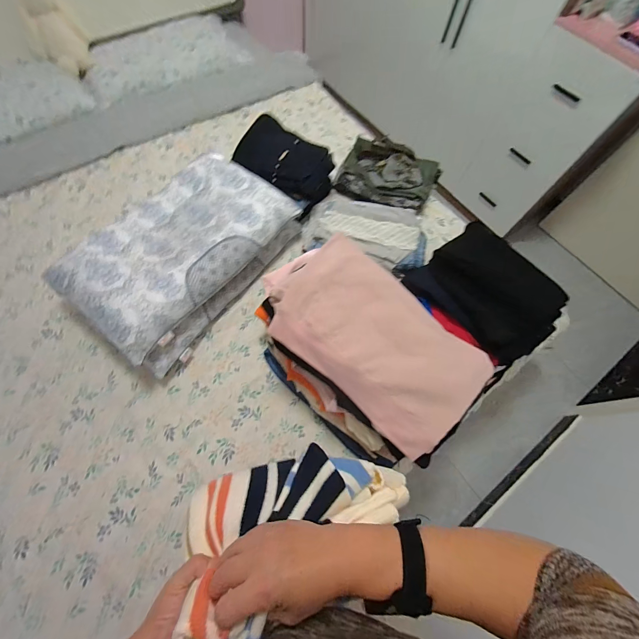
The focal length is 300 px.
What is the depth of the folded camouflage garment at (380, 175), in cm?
116.0
